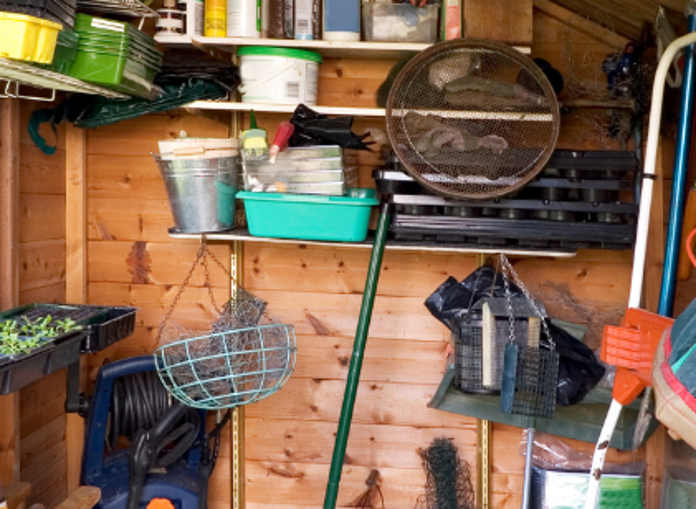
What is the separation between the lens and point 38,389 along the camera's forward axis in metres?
2.55

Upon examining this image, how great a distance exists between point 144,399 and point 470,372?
0.97m

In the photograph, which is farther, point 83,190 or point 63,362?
point 83,190

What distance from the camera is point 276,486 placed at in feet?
9.32

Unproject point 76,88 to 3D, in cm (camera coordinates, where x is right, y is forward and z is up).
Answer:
(-69, 205, 42)

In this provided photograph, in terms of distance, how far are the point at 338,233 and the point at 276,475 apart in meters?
0.96

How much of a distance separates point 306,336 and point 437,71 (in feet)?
3.31

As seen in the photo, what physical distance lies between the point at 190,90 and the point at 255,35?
27 centimetres

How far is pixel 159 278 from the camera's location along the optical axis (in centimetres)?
281

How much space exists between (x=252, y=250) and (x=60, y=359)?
940 millimetres

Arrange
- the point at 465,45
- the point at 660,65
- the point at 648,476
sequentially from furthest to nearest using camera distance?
the point at 648,476, the point at 465,45, the point at 660,65

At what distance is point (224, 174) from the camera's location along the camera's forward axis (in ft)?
7.94

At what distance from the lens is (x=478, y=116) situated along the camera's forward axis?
2.23 metres

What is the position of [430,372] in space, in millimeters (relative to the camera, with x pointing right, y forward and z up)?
(274, 2767, -392)

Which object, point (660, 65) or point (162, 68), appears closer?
point (660, 65)

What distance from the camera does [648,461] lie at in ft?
8.78

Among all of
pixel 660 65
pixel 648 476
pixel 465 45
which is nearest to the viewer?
pixel 660 65

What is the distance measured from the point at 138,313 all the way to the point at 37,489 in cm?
64

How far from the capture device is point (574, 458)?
8.59 feet

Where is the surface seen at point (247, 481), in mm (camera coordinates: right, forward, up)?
(-348, 2850, -779)

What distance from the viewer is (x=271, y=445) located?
9.27 ft

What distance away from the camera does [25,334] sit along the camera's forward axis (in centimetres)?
193

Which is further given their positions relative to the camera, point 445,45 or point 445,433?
point 445,433
